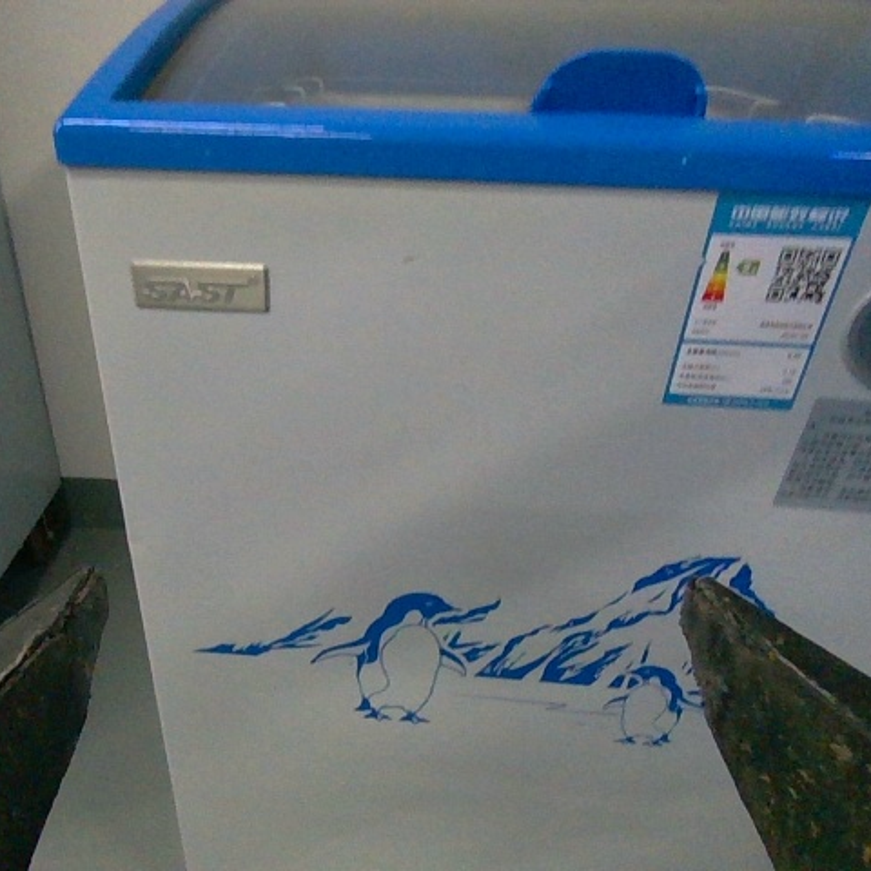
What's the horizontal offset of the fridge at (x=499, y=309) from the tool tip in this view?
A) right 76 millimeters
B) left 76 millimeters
A) right 76 millimeters
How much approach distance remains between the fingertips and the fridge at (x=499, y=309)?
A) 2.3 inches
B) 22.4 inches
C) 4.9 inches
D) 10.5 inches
D) 10.5 inches
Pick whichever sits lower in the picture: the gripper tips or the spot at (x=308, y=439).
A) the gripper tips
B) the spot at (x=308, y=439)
A) the gripper tips
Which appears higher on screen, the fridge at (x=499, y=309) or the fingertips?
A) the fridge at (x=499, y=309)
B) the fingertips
A) the fridge at (x=499, y=309)
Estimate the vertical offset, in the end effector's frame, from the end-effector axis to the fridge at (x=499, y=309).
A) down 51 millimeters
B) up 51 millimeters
A) down 51 millimeters
